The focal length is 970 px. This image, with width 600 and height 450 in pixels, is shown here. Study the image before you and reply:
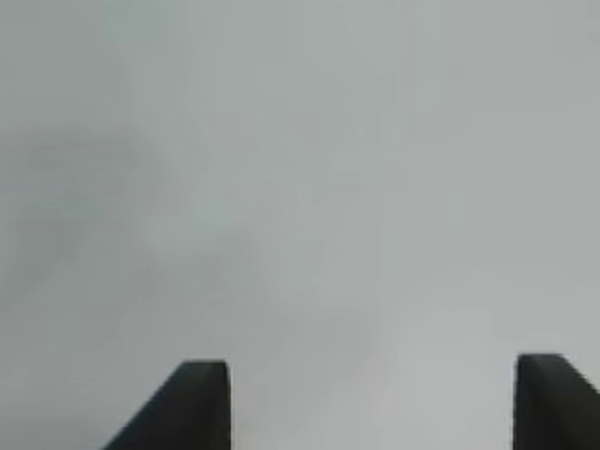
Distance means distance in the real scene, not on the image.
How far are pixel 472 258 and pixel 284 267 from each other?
2.71 inches

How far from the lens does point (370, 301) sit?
1.139ft

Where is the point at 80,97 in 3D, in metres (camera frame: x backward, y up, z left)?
(-0.415, 0.054, 0.093)

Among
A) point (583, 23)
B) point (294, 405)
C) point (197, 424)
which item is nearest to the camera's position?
point (197, 424)

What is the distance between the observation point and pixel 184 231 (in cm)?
37.2

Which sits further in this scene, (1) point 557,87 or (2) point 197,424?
(1) point 557,87

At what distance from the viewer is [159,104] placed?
409 mm

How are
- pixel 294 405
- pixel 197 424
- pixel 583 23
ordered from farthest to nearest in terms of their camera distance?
pixel 583 23, pixel 294 405, pixel 197 424

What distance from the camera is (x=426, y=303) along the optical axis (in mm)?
344

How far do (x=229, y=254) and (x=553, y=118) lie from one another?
0.141 m

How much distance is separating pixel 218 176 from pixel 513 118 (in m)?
0.121

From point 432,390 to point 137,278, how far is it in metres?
0.116

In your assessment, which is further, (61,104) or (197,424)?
(61,104)

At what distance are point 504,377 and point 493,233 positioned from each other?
0.057 meters

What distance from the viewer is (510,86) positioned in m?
0.398

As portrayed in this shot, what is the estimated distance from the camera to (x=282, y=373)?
335 millimetres

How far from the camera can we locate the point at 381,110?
1.300ft

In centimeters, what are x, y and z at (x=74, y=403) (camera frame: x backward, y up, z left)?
(-33.8, -6.0, 7.6)

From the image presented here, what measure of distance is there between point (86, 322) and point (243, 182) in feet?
0.261

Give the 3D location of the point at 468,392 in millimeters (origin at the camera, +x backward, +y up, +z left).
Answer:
(-324, -56, -56)

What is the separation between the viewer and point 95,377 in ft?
1.123

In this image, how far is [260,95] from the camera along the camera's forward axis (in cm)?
40.7
